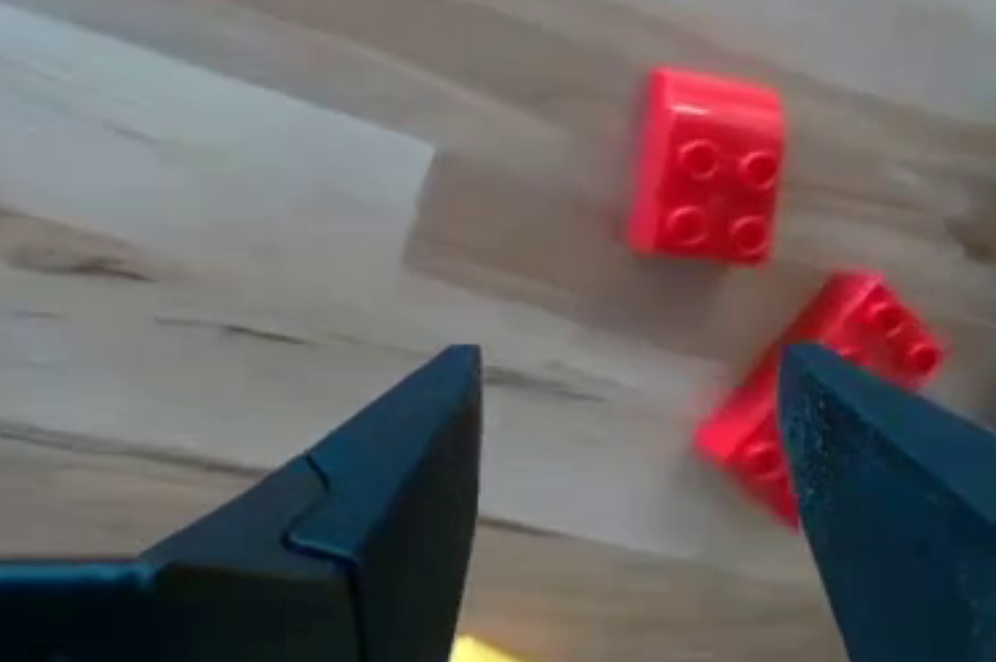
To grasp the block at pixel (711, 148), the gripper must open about 3.4 cm.
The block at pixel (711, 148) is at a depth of 21.0 cm.
